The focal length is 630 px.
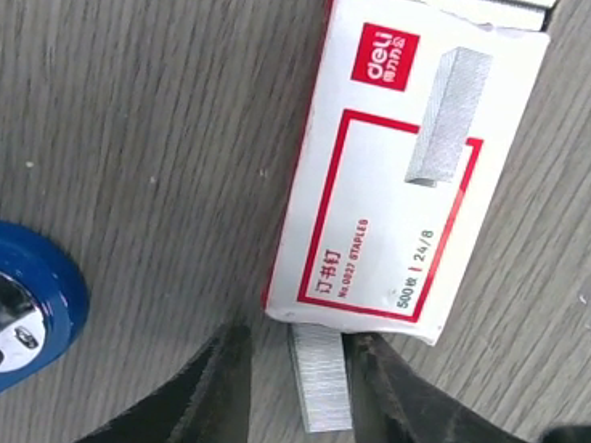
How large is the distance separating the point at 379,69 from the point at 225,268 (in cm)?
5.7

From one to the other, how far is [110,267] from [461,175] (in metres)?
0.080

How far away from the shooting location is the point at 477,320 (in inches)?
5.77

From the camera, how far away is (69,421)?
0.537ft

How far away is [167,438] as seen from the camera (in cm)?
8.0

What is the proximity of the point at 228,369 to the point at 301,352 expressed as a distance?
39 mm

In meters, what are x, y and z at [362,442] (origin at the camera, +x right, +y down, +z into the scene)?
(0.012, 0.039, 0.110)

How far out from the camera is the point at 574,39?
4.73 inches

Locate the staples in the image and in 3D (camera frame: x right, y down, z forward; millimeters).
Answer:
(323,379), at (7, 38, 148)

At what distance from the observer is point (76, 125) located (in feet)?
0.428

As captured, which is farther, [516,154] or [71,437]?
[71,437]

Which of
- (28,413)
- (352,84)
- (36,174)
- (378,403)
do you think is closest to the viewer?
(378,403)

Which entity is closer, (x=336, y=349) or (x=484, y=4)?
(x=484, y=4)

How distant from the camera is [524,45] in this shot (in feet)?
0.358

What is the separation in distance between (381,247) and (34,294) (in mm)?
75

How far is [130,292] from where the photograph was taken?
146mm

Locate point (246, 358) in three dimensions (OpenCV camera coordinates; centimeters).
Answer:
(-1.0, 2.8, 12.6)

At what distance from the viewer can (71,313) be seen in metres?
0.141
